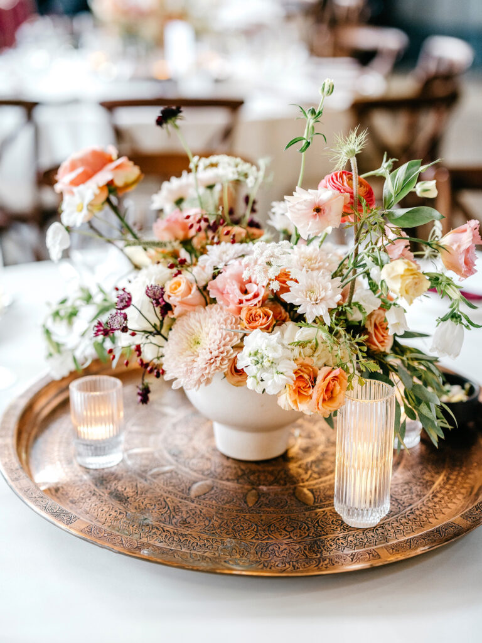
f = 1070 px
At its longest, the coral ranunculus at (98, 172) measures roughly 3.9 in.
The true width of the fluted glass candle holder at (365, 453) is 2.3 in.
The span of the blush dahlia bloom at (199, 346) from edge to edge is 4.0 in.
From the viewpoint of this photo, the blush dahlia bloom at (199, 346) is 45.2 in away.
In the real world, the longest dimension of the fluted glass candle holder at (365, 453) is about 6.1 in.
